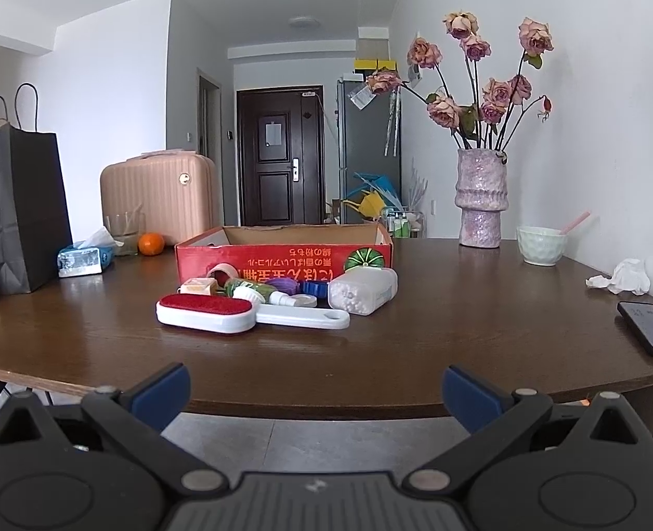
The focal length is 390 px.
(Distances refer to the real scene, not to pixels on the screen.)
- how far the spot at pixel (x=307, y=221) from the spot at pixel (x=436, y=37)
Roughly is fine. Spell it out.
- Three thousand six hundred forty-six millimetres.
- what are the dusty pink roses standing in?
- a textured pinkish vase
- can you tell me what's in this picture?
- a dark wooden table in a home holds a red cardboard box with small items in front of it, a lint brush, a vase of roses, a bowl and a suitcase, with a dark door behind and black gripper jaws at the bottom.
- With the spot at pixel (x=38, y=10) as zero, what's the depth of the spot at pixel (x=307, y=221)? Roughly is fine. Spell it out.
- Three thousand one hundred fourteen millimetres.
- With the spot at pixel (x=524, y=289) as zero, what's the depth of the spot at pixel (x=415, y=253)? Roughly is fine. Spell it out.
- Two hundred seventy-nine millimetres.
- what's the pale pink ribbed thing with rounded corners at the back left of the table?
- it's a small hard-shell suitcase.
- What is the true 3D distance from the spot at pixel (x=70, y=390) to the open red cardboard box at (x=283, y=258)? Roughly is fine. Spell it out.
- Three hundred forty-eight millimetres.
